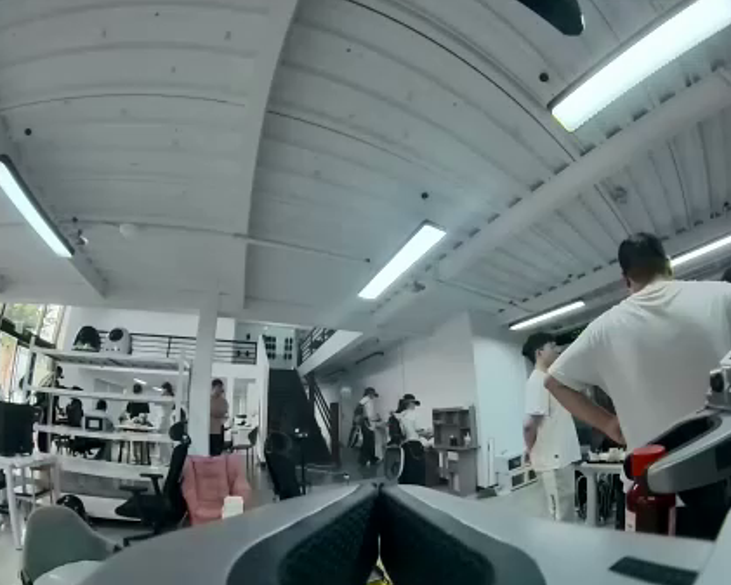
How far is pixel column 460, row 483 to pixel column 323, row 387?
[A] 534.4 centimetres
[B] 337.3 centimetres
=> [B] 337.3 centimetres
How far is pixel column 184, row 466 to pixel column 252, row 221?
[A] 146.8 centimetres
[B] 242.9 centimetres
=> [B] 242.9 centimetres
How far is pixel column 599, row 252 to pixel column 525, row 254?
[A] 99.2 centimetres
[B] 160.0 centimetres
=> [A] 99.2 centimetres
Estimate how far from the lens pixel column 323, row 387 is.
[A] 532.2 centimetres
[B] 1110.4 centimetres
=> [A] 532.2 centimetres
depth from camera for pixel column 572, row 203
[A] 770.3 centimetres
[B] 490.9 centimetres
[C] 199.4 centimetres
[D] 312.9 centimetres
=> [C] 199.4 centimetres
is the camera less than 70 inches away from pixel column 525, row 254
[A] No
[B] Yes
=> [A] No
